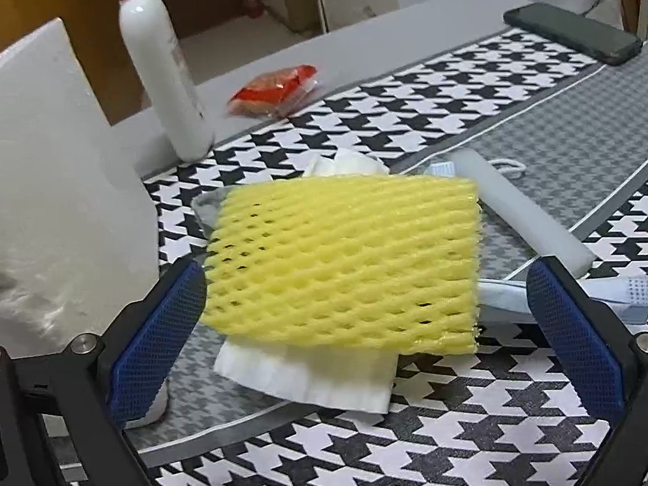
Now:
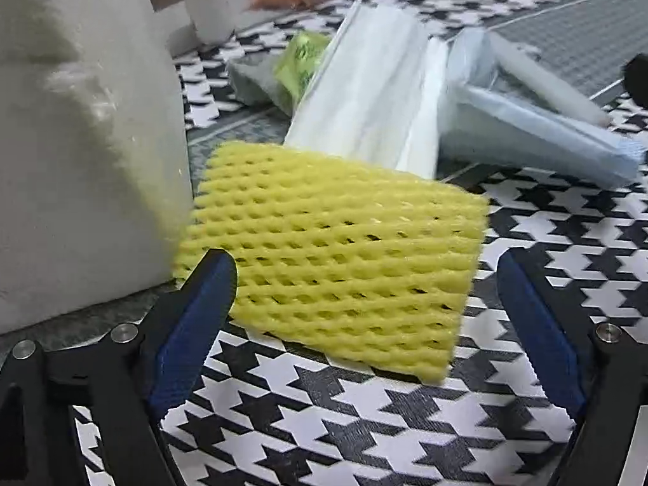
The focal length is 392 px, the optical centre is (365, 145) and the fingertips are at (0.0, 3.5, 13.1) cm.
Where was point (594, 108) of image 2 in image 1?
[578, 245]
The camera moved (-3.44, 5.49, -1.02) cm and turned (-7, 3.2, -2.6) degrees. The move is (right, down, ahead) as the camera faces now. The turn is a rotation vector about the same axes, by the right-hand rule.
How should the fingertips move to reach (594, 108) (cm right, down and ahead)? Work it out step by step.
Match in image 1: (578, 245)
Lens distortion: too large to triangulate
Depth by eye: about 19.4 cm
Right of the camera: about 13.0 cm
Down from the camera: about -2.1 cm
Offset = (right, down, depth) - fingertips = (13.0, -2.1, 19.4) - (0.0, 3.5, 13.1) = (13.0, -5.6, 6.3) cm
Would closing now pinch that exact spot? no
